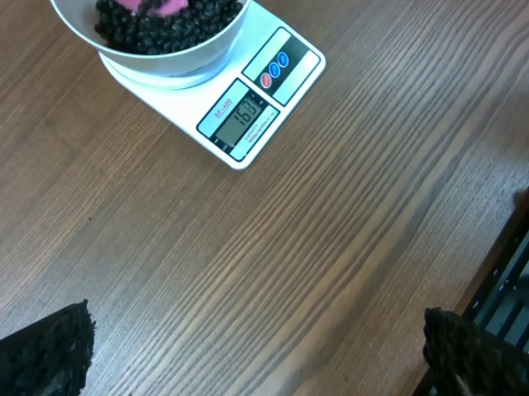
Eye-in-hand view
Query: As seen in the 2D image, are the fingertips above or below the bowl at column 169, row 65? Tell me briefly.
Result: The fingertips appear below the bowl at column 169, row 65 in the 2D image.
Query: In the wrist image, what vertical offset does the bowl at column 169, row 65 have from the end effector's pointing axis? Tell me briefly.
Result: Around 4.3 centimetres up, I think.
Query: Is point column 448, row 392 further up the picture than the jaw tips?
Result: No.
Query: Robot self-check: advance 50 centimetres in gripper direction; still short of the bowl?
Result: No
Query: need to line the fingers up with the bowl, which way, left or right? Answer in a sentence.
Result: Pretty sure it's left.
